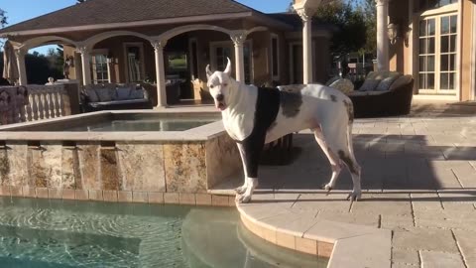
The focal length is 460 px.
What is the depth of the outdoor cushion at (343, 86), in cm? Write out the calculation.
Endpoints: (333, 81), (353, 90)
Physical span ≈ 33.3 cm
Span in the image = sqrt((353 - 333)^2 + (90 - 81)^2) = 22 px
Depth = focal length * physical span / span in the image = 460 * 33.3 / 22 = 696.3 cm
